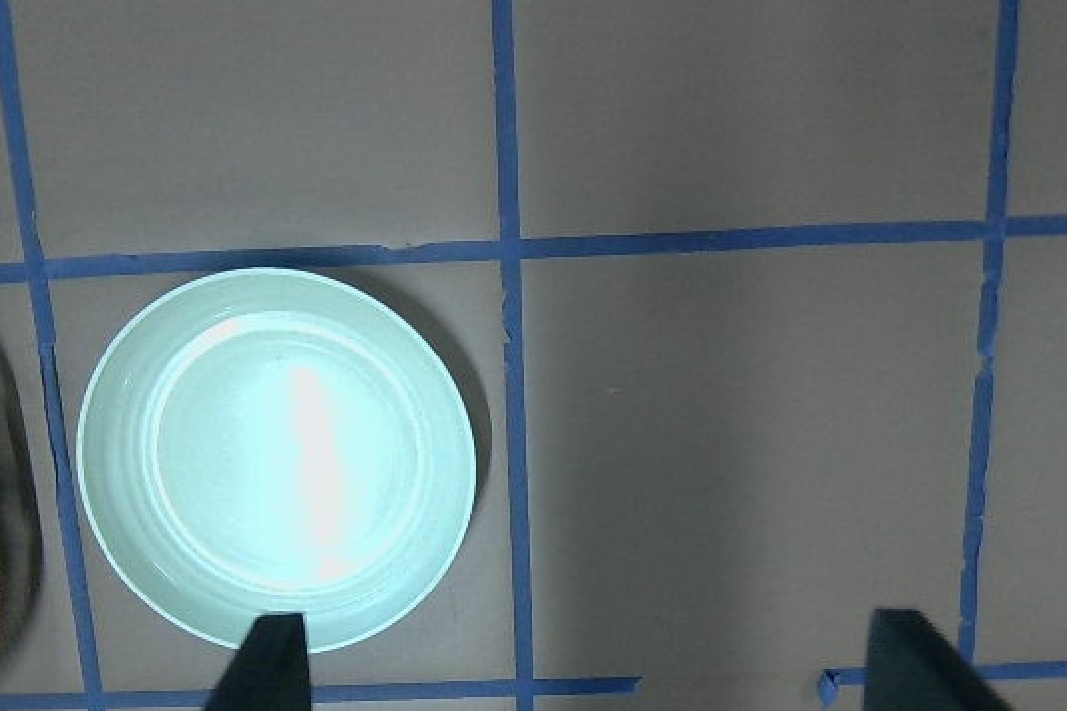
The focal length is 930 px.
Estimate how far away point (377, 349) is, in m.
0.460
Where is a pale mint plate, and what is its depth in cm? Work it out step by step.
Pixel: (275, 461)
Edges: (74, 446), (477, 473)
Apparent size = √((477 − 74)² + (473 − 446)²) = 404 px
Physical size ≈ 20.0 cm
Depth = focal length × physical size ÷ apparent size = 930 × 20.0 ÷ 404 = 46.0 cm
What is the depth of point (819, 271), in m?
0.463
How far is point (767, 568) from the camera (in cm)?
49.4
